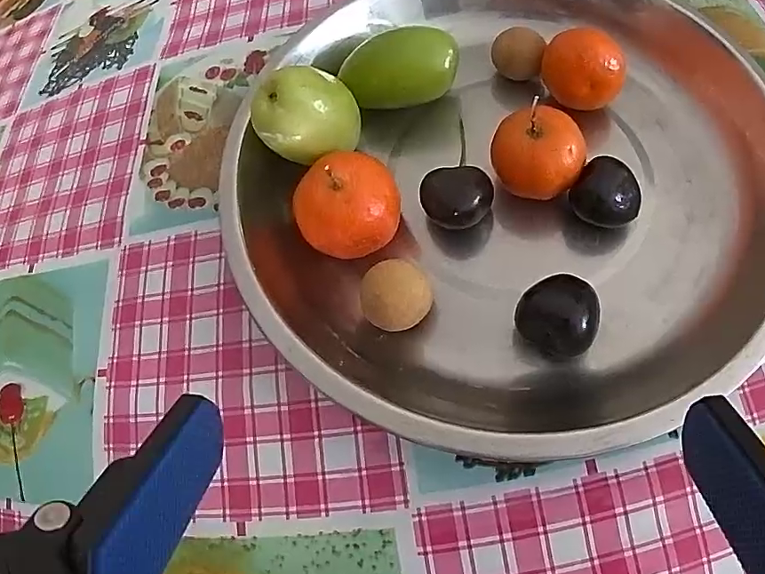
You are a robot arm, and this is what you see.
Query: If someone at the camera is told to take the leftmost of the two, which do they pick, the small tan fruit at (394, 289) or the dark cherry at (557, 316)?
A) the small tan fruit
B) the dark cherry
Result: A)
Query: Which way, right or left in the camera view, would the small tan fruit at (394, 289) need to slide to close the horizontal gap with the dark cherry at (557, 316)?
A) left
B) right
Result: B)
